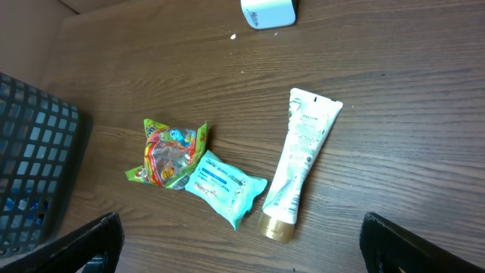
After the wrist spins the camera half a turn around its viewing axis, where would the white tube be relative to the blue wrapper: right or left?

left

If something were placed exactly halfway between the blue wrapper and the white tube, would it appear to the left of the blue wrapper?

no

